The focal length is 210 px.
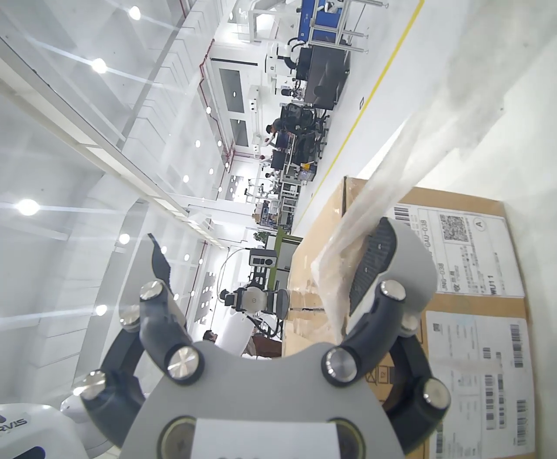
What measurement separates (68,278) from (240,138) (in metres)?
5.265

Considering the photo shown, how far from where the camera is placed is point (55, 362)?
10.535ft

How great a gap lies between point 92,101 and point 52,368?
4.382 meters

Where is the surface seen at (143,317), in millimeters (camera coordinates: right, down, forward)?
(-44, 34, 73)

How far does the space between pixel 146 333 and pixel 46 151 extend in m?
4.081

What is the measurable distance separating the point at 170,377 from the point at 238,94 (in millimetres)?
6985

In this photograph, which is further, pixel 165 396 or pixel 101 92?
pixel 101 92

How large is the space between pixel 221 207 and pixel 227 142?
2198 mm

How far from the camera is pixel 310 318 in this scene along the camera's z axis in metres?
0.238

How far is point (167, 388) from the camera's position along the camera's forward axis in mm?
52

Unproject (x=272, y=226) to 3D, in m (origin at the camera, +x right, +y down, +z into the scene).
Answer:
(0.136, 0.129, 6.116)

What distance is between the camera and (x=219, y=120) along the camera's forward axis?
6265 mm

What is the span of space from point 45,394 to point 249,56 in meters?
8.108

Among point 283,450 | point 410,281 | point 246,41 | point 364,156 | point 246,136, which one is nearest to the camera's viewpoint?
point 283,450

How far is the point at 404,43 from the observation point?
1.589m

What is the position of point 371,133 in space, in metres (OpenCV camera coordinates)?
(1.079, -0.915, 2.073)

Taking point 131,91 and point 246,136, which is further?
point 246,136

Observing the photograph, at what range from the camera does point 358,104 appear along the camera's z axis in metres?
2.626

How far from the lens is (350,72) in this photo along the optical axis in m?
3.266

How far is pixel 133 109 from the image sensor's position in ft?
12.315

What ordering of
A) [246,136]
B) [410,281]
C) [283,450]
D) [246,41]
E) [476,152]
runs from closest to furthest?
[283,450] → [410,281] → [476,152] → [246,41] → [246,136]

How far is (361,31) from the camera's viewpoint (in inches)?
110.68

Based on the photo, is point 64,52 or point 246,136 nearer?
point 64,52
